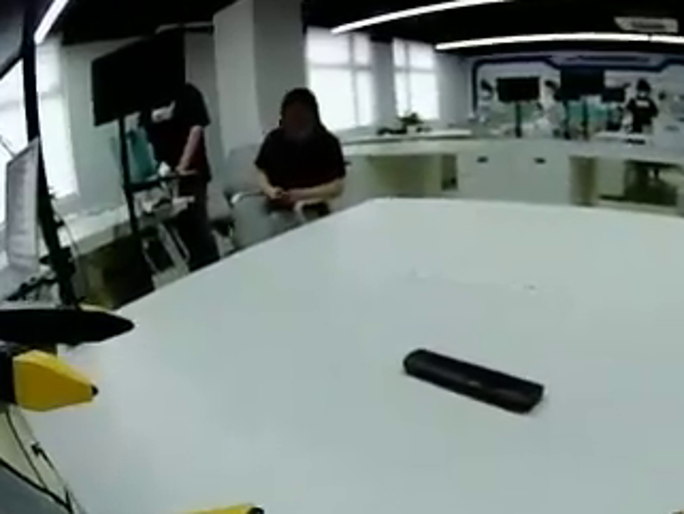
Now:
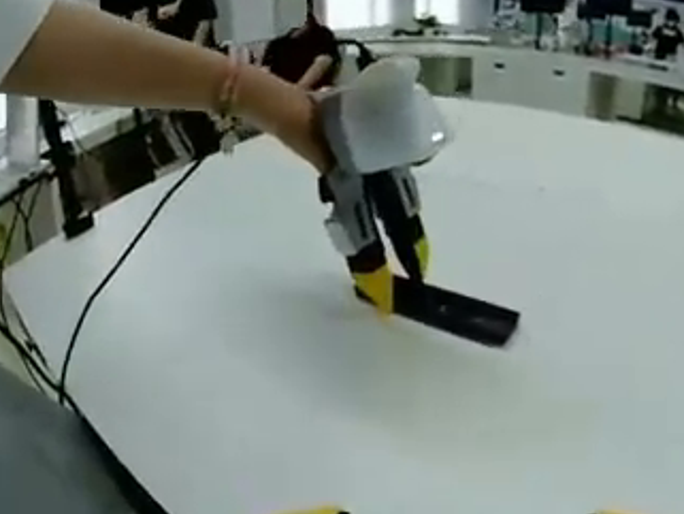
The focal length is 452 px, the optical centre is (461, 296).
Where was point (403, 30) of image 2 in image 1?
[387, 129]
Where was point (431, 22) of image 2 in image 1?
[413, 119]
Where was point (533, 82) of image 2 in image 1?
[516, 172]
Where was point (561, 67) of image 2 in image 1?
[542, 154]
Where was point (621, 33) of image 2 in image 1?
[596, 111]
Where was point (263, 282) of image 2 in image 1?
[268, 395]
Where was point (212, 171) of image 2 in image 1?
[212, 273]
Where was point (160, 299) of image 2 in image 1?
[168, 411]
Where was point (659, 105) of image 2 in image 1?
[641, 179]
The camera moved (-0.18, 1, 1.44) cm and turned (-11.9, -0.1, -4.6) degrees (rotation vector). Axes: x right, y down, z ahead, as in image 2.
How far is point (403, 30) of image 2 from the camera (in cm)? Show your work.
In image 1: (387, 129)
Lens distortion: too large to triangulate
Depth by eye ≈ 448.0 cm
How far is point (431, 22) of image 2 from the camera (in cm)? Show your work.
In image 1: (413, 119)
Lens distortion: too large to triangulate
Depth by eye ≈ 451.4 cm
